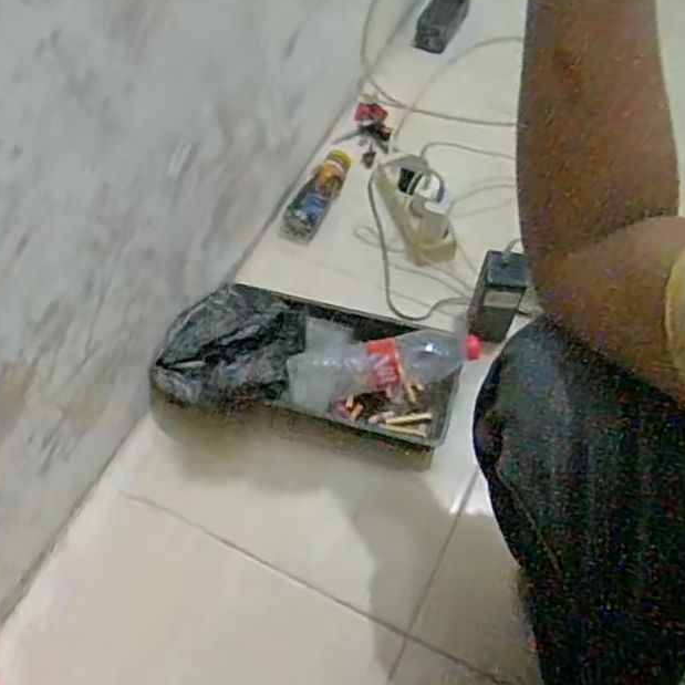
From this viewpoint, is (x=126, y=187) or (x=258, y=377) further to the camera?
(x=258, y=377)

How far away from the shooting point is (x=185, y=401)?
0.79 m

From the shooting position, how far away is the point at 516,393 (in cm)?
47.8

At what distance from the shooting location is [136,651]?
2.407ft

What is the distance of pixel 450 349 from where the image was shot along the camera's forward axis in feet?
2.67

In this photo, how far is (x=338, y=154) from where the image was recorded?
1073mm

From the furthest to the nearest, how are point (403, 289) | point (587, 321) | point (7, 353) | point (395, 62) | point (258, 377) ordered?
point (395, 62), point (403, 289), point (258, 377), point (7, 353), point (587, 321)

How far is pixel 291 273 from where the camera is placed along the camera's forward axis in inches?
38.54

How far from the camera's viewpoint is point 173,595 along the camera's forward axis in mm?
766

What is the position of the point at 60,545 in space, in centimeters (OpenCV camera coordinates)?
(-33.9, 24.3, 79.1)

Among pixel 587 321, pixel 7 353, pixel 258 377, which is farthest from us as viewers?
pixel 258 377

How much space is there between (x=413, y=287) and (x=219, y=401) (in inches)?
13.38

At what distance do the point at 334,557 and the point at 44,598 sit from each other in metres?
0.34

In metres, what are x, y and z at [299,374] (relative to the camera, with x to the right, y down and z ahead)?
(-0.053, 0.039, 0.815)

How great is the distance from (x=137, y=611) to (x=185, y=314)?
1.166 feet

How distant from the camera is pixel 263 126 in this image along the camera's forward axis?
0.87m

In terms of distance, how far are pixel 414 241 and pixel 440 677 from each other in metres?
0.57

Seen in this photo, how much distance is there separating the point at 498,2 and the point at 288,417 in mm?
804

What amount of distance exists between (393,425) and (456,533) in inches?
6.32

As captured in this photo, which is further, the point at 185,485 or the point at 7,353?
the point at 185,485

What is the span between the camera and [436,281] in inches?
38.16

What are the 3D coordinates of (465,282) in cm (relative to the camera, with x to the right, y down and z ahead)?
(17.0, -8.3, 94.5)

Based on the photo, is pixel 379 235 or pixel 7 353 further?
pixel 379 235
